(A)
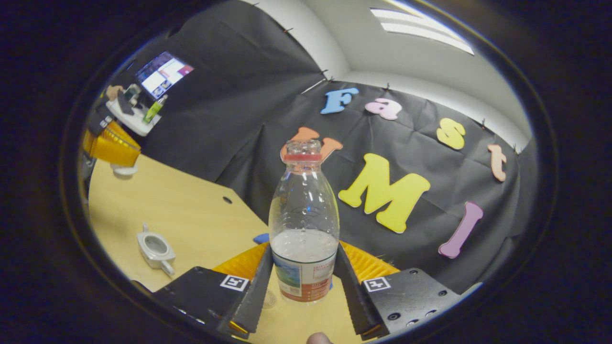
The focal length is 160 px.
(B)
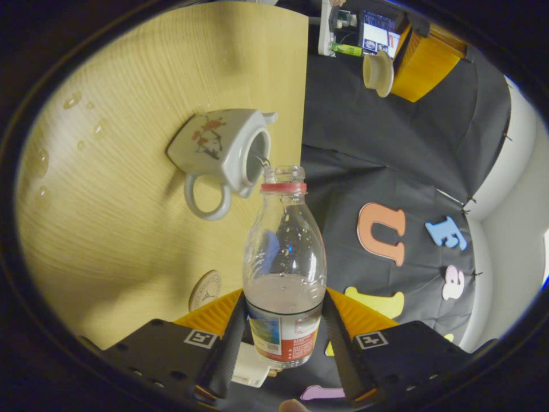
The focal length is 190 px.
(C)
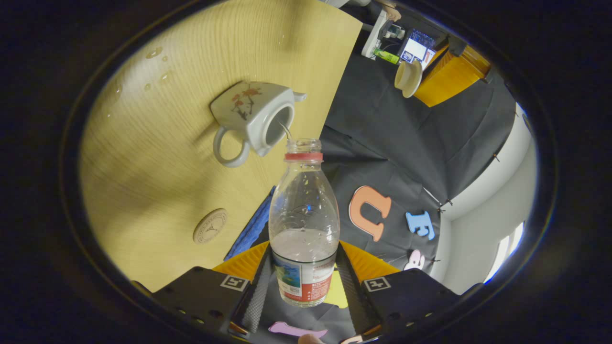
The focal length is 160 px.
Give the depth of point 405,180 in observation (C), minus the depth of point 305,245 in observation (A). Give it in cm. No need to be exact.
98

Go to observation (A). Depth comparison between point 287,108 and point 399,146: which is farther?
point 287,108

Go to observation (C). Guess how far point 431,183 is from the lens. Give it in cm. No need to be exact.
108

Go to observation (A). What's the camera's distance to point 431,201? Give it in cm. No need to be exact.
50

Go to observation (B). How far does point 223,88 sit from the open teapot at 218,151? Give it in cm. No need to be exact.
13

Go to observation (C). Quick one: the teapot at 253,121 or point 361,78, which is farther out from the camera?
point 361,78

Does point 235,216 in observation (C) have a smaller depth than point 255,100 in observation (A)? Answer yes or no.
yes

